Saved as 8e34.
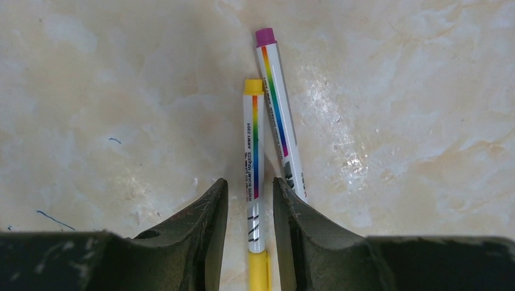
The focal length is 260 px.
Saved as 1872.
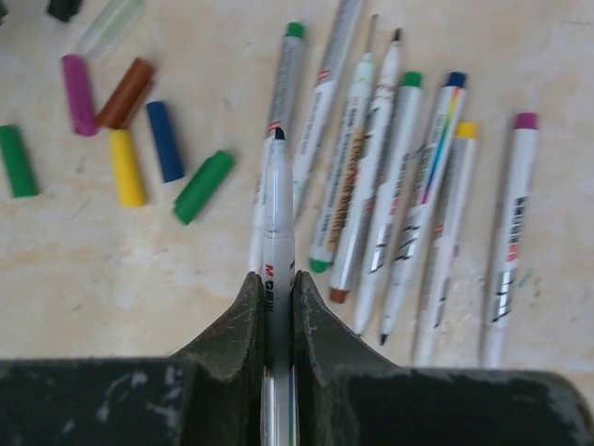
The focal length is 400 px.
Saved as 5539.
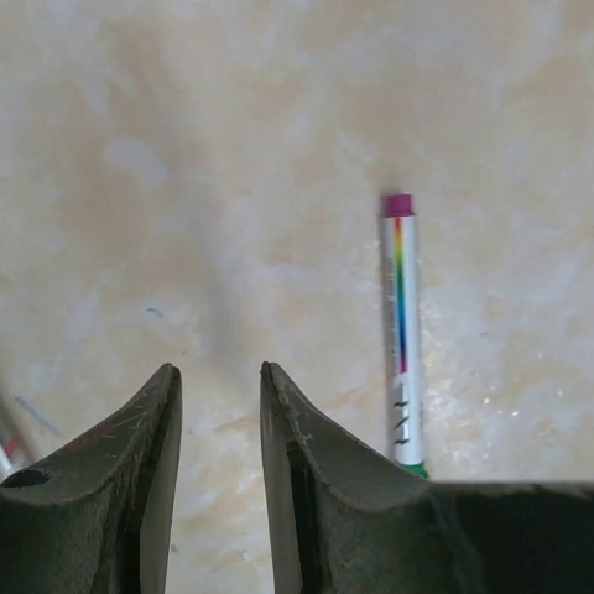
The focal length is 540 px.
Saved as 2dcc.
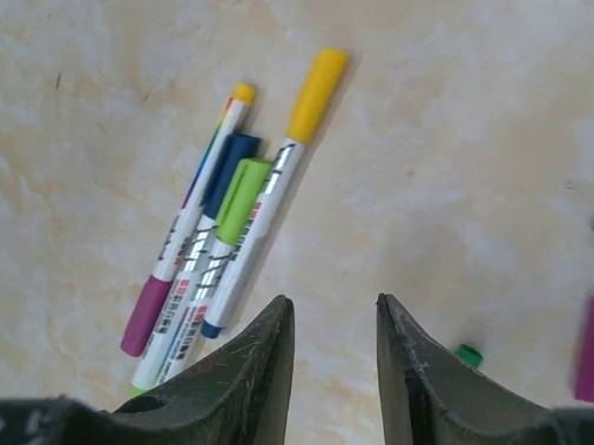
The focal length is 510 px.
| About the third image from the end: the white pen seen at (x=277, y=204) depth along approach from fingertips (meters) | 0.013 |
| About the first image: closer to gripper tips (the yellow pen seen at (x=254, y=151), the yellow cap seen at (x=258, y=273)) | yellow pen |
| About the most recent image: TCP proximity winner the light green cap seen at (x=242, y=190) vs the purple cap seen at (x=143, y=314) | light green cap |
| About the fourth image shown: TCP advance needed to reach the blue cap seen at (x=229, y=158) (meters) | 0.093 |
